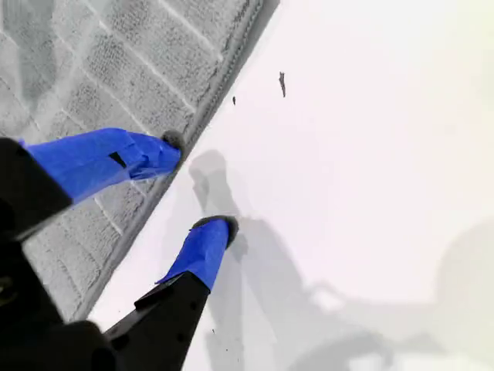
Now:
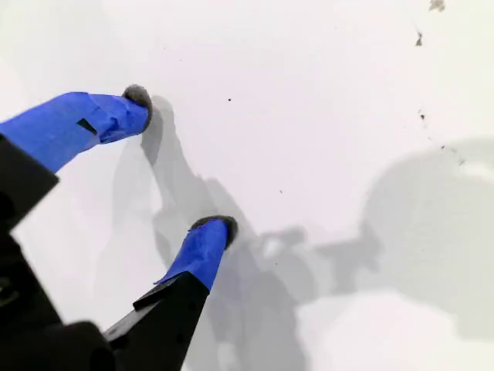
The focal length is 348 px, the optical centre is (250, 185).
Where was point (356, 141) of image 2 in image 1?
hidden
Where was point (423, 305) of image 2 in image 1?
out of view
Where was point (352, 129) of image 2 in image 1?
hidden
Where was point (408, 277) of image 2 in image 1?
out of view
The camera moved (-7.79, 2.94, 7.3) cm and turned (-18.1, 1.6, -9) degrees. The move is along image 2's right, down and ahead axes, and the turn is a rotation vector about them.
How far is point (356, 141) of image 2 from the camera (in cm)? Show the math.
Same point in image 1: hidden, so can't triangulate
Depth by eye ≈ 11.0 cm
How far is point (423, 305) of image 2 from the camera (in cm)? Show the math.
Same point in image 1: out of view, so can't triangulate
Depth by eye ≈ 11.1 cm
